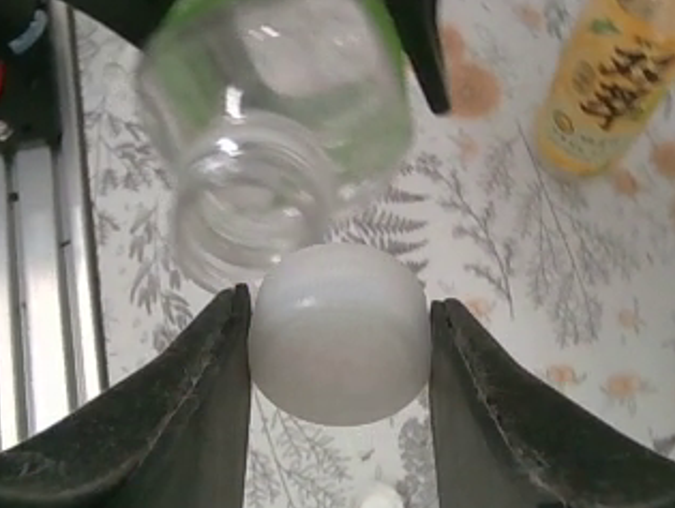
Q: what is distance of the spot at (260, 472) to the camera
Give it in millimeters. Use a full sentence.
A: The spot at (260, 472) sits 478 mm from the camera.
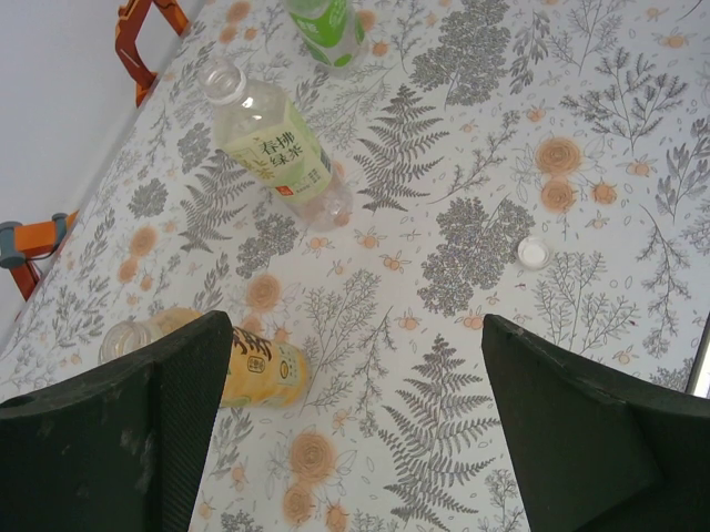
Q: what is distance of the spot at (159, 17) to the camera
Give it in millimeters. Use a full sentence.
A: The spot at (159, 17) sits 648 mm from the camera.
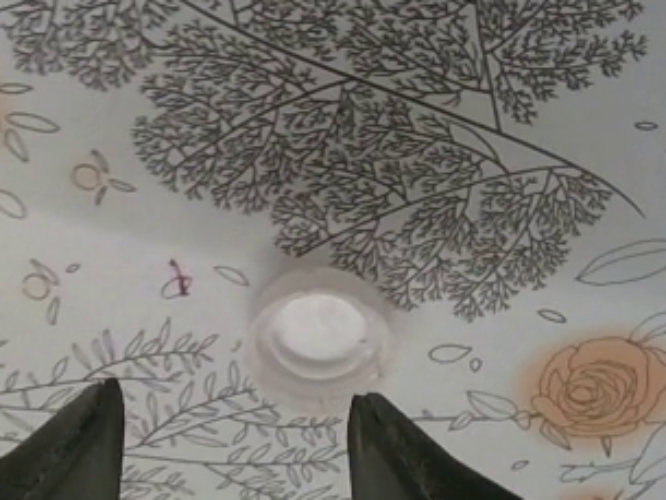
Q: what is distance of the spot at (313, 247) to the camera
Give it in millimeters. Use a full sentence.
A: The spot at (313, 247) sits 175 mm from the camera.
